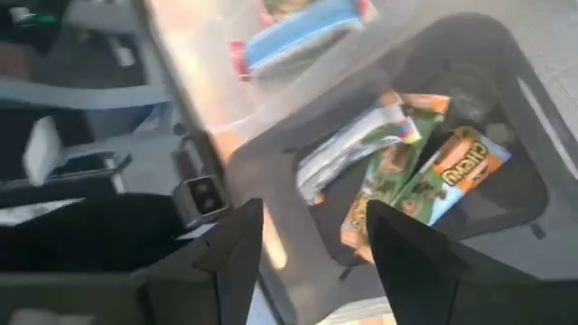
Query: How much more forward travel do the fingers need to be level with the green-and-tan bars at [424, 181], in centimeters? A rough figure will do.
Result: ~8 centimeters
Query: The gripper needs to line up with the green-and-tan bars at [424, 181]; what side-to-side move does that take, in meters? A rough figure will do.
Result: right: 0.08 meters
